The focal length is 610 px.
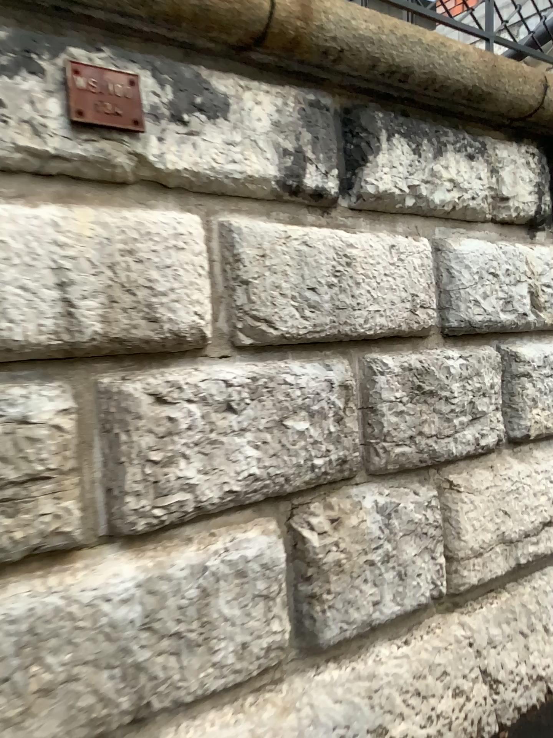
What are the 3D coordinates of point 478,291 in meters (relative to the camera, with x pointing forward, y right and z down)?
(2.30, 0.76, -0.26)

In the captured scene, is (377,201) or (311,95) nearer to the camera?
(311,95)

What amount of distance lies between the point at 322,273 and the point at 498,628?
4.72 feet

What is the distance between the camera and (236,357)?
5.74 feet

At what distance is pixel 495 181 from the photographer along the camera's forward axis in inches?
94.6

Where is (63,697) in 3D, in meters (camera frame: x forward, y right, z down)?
(1.37, -0.48, 0.76)

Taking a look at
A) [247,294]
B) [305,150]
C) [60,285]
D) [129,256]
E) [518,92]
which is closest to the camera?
[60,285]

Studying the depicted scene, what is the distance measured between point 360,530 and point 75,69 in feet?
4.90

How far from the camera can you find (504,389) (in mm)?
2379

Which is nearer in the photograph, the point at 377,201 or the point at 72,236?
the point at 72,236

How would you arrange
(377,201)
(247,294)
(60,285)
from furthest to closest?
(377,201) → (247,294) → (60,285)

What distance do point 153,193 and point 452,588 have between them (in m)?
1.66

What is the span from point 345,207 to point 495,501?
1220 mm

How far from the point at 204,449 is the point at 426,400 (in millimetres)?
875

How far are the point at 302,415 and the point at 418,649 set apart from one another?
0.90 m

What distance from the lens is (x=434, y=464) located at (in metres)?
2.18

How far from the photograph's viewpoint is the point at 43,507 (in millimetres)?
1365

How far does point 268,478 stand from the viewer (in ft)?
5.60

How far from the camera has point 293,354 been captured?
1858 millimetres

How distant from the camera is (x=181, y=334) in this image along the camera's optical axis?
1580mm

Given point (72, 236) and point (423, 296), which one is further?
point (423, 296)

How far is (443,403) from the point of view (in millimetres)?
2145

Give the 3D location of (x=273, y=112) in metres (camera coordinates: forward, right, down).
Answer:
(1.80, 0.00, -0.73)
